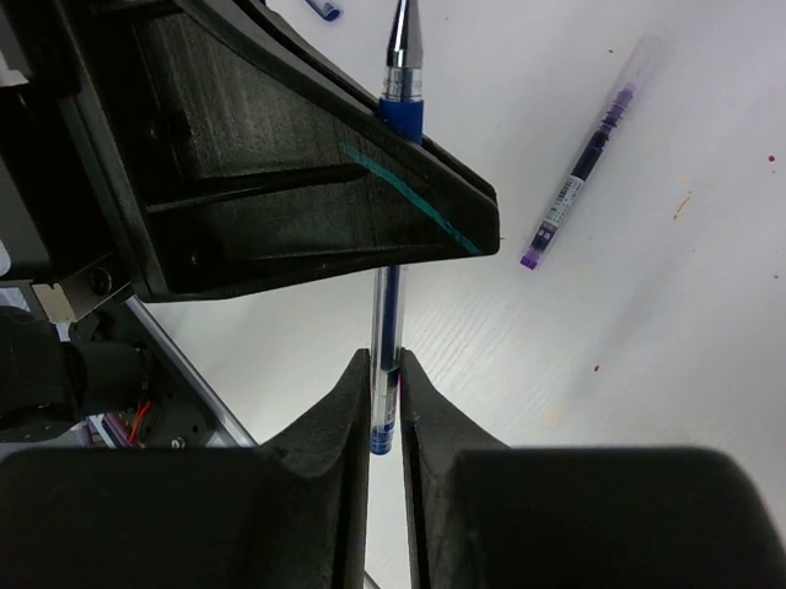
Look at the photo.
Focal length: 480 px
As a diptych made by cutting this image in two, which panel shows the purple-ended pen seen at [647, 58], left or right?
right
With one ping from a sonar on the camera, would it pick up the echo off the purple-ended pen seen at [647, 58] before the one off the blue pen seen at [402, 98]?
no
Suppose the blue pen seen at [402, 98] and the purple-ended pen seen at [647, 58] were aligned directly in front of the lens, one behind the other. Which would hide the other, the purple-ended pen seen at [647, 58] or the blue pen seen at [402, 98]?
the blue pen
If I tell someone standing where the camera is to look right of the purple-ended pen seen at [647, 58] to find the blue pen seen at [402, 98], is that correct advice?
no
